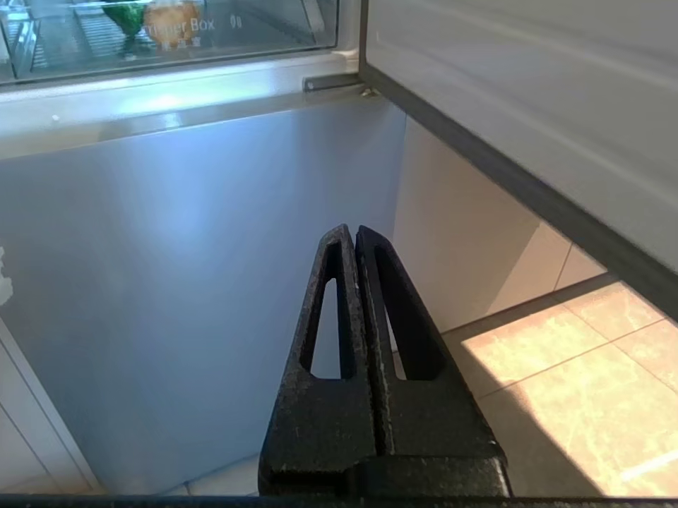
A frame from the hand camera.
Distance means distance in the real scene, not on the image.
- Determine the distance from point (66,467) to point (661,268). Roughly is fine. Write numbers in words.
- forty-two inches
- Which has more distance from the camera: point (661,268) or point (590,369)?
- point (590,369)
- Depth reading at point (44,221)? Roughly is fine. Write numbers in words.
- twenty-one inches
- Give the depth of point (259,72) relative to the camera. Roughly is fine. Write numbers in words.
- twenty-five inches
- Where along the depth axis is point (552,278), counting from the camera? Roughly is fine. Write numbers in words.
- fifty-three inches
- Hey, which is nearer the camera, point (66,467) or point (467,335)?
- point (66,467)
